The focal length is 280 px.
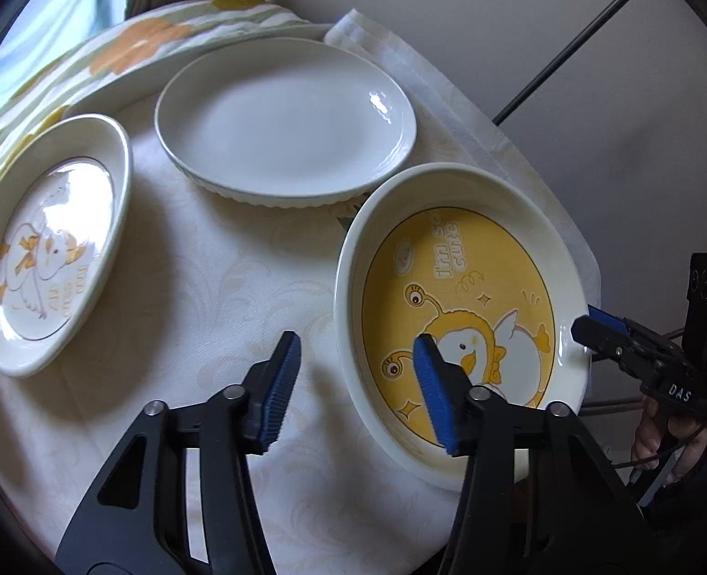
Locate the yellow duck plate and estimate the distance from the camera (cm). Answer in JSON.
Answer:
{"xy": [459, 308], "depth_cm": 13.0}

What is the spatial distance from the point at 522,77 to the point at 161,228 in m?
0.651

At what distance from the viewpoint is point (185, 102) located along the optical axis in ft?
0.412

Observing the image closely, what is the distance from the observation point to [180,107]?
0.406ft

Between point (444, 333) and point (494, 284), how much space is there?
43 mm

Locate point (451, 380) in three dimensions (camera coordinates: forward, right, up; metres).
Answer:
(0.078, 0.029, -0.028)

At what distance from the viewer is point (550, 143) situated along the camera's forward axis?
39.7 centimetres

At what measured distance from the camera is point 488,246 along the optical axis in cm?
14.5

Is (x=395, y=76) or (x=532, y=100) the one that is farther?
(x=532, y=100)

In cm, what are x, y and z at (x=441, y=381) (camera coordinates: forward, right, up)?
(7.8, 2.6, -2.8)

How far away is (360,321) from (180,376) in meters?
0.080

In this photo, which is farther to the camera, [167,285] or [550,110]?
[550,110]

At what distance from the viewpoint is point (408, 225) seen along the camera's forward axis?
136 millimetres

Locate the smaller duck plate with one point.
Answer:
(51, 244)

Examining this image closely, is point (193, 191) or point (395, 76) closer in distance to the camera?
point (193, 191)

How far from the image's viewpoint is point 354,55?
0.179 metres

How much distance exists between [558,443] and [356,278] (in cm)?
9.8

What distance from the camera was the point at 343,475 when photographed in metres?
0.100

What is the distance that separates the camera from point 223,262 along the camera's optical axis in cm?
11.3
